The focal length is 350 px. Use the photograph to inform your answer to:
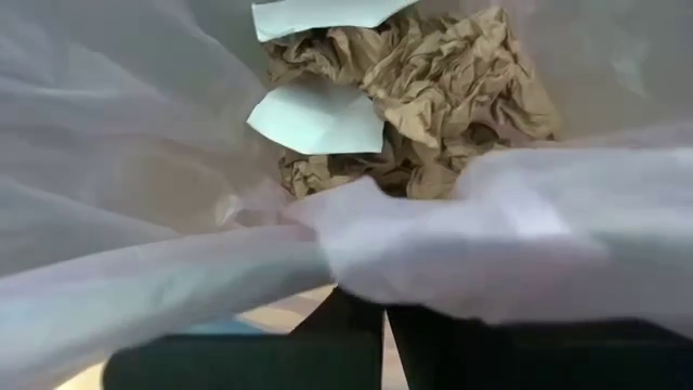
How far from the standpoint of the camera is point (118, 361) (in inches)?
1.50

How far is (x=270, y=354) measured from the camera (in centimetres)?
3.7

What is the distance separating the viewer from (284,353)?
3.7 centimetres

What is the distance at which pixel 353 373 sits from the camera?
41 mm

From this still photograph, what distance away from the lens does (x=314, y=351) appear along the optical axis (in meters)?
0.035

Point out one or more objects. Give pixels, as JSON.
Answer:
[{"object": "trash", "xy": [434, 88]}]
